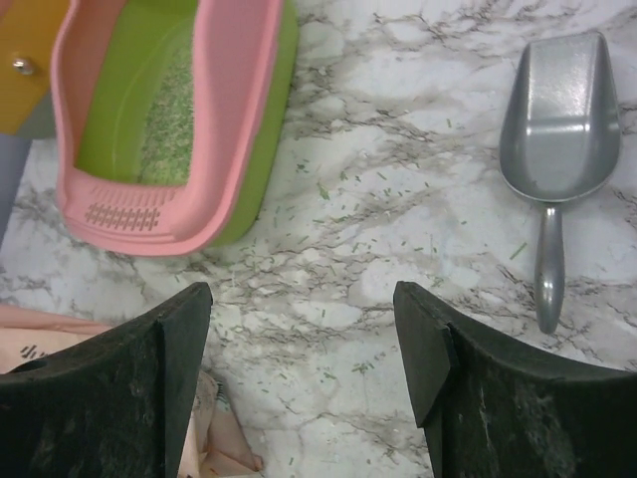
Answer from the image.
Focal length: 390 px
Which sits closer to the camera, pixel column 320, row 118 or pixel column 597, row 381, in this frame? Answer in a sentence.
Pixel column 597, row 381 is closest.
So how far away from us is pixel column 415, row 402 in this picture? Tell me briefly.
Close to 4.9 inches.
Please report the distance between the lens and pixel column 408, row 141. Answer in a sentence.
Its depth is about 15.3 inches.
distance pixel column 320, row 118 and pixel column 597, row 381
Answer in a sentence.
My estimate is 16.7 inches.
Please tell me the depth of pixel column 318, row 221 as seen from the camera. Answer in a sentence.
The camera is 16.4 inches from pixel column 318, row 221.
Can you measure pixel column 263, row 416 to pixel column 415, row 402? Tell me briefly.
Straight line: 12.5 inches.
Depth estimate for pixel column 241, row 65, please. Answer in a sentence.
The camera is 14.3 inches from pixel column 241, row 65.
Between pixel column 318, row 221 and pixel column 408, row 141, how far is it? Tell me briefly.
Close to 4.8 inches.
